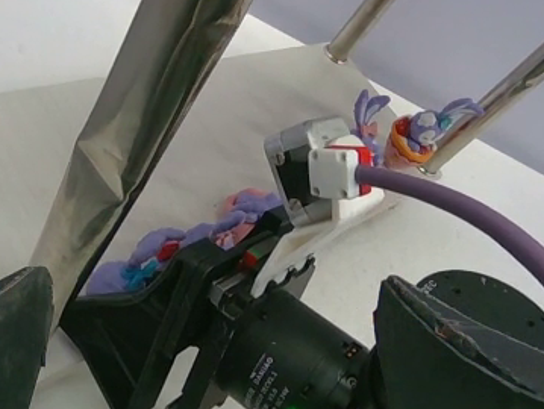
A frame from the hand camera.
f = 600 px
> what is distance of the point at [209, 103] to the camera
Give it in centimeters.
51.8 cm
> Which is nearer to us in this shot, the point at [467, 132] or the shiny shelf leg near [152, 105]?
The shiny shelf leg near [152, 105]
> farther from camera: the point at [282, 376] than the point at [385, 361]?
Yes
> Taking depth into account, what's the distance between the point at [209, 103] and the point at [282, 376]? Give it in centimeters.
31.8 cm
> How far is the point at [234, 300] from where the picture was taken? Give it in centimeters.
24.7 cm
